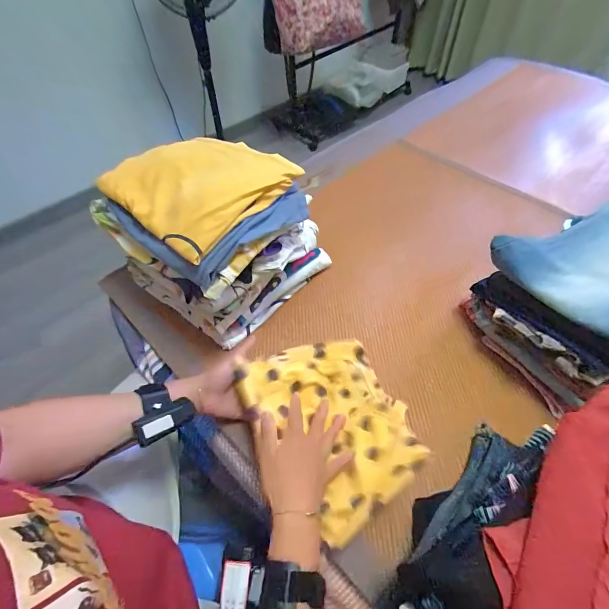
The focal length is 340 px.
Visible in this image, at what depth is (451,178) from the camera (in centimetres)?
90.0

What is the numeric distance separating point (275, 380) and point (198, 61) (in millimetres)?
1530

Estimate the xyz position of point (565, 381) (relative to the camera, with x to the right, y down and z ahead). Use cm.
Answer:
(39.3, 11.7, 51.6)

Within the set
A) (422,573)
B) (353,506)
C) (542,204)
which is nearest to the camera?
(422,573)

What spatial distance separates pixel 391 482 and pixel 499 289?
1.231 feet

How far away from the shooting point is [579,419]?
0.37m

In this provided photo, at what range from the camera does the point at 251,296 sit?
583 mm

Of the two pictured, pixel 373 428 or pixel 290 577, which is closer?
pixel 290 577

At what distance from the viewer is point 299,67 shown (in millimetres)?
1622

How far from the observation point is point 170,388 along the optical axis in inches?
19.59

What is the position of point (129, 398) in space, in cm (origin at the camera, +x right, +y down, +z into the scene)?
(-22.4, 12.0, 44.0)

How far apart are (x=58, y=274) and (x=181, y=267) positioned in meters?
0.82

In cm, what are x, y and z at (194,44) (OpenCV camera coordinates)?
(-43.9, -103.5, 136.6)

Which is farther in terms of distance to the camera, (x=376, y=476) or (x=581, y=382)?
(x=581, y=382)

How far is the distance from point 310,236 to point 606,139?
973mm

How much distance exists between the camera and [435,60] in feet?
7.54

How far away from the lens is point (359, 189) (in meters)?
0.89

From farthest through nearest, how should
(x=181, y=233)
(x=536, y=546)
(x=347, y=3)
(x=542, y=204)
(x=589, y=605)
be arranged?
(x=347, y=3) → (x=542, y=204) → (x=181, y=233) → (x=536, y=546) → (x=589, y=605)

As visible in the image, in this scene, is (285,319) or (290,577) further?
(285,319)

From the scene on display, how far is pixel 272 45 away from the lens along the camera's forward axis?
1.29 m

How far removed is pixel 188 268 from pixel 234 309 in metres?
0.11

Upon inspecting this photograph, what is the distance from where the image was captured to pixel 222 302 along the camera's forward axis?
531 mm

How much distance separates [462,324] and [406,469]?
34.2 cm
